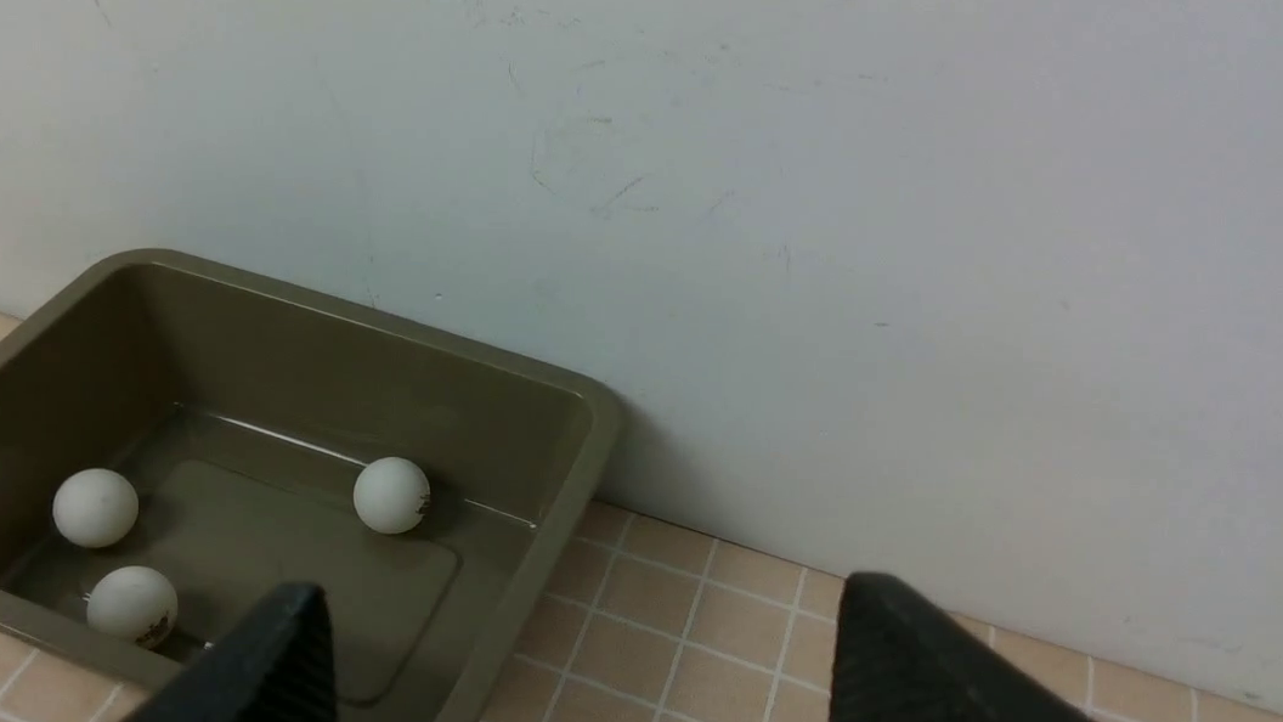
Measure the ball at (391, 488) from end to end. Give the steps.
Physical size ~ 4.0 cm
Edges: (391, 457), (391, 534)
Apparent size = 534 - 457 = 77 px
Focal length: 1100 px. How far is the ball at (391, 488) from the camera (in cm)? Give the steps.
Depth = focal length * physical size / apparent size = 1100 * 4.0 / 77 = 57.1 cm
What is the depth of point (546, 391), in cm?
55.0
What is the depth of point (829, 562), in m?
0.586
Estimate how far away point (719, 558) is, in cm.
58.9
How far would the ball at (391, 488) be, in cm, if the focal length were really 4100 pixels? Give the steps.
Depth = focal length * physical size / apparent size = 4100 * 4.0 / 77 = 213.0 cm
